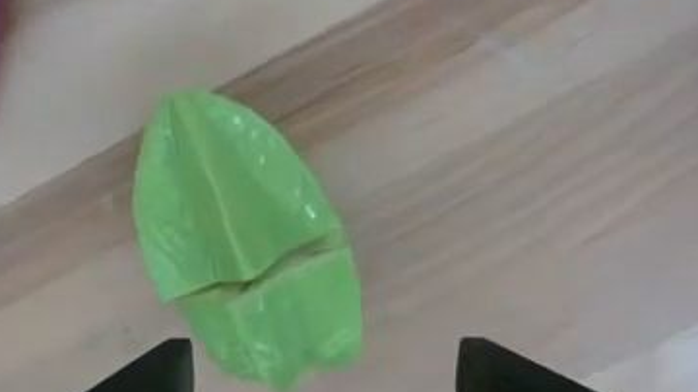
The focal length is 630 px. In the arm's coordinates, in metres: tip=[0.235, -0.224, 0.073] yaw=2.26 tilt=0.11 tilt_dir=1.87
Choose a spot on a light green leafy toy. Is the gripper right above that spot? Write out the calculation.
Light green leafy toy: pixel (249, 257)
Going straight down, the gripper lands at: (302, 288)
Offset right in the image ≈ -0.011 m
Offset up in the image ≈ 0.007 m
Image right, in the arm's axes = (cos(yaw), sin(yaw)) = (cos(2.26), sin(2.26)) = (-0.636, 0.772)
Image up, in the arm's axes = (-sin(yaw), cos(yaw)) = (-0.772, -0.636)
Move = offset right × image right + offset up × image up = -0.011 × (-0.636, 0.772) + 0.007 × (-0.772, -0.636) = (0.002, -0.013) m
Goal = tip + move = (0.235, -0.224) + (0.002, -0.013) = (0.237, -0.237) m
Distance to move = √(0.002² + (-0.013)²) = 0.013 m
Lined up (within 0.02 m)? 0.013 < 0.02, so yes
